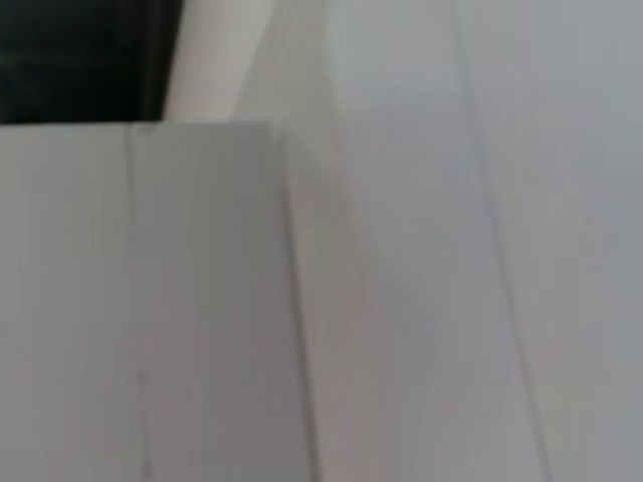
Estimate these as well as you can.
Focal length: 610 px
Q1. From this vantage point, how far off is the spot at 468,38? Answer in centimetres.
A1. 73.4

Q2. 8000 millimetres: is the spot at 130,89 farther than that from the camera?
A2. Nope

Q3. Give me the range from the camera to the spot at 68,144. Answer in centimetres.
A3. 140.9

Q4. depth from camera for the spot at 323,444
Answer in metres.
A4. 1.235

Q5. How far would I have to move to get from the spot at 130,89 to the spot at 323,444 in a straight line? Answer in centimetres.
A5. 366.6

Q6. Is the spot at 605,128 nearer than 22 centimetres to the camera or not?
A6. Nope

